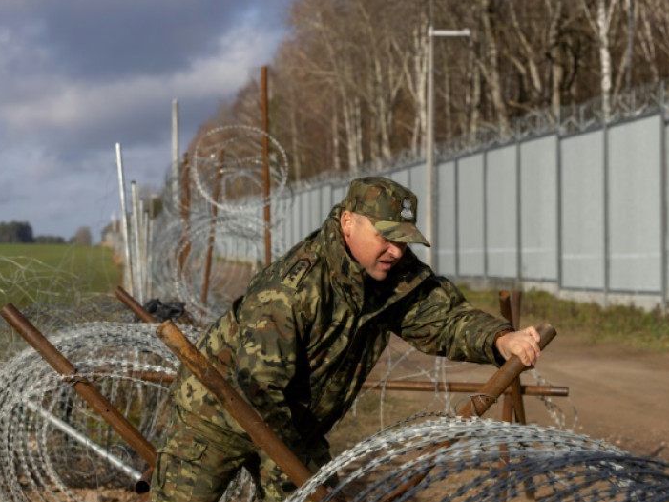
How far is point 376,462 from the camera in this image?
9.22 ft

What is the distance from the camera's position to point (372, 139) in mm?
48262

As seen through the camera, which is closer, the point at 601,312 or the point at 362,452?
the point at 362,452

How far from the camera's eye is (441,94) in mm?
47275

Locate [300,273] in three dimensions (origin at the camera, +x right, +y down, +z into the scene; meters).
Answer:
(-0.10, 0.07, 3.44)

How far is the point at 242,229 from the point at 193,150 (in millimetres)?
1052

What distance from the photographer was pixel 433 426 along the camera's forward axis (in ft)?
9.34

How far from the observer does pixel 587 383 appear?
38.5 ft

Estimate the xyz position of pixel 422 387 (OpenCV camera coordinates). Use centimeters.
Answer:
(42, 66, 561)

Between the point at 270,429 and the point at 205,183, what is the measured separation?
8.52 meters

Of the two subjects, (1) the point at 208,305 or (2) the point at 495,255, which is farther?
(2) the point at 495,255

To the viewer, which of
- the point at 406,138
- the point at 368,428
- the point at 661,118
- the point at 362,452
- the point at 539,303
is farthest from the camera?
the point at 406,138

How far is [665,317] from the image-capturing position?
16525 millimetres

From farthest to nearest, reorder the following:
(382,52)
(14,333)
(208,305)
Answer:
(382,52) > (208,305) > (14,333)

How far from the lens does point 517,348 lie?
3.40 metres

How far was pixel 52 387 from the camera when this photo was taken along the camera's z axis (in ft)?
14.7

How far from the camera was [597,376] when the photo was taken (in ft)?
40.3

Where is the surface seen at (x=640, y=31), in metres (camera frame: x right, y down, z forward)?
(9.75, -6.97, 37.02)

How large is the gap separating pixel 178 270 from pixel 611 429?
5.39 metres

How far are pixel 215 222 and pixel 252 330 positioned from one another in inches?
318

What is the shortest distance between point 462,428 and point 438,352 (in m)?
1.14

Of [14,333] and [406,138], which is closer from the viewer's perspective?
[14,333]

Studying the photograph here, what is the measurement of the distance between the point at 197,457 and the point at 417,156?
29488 mm
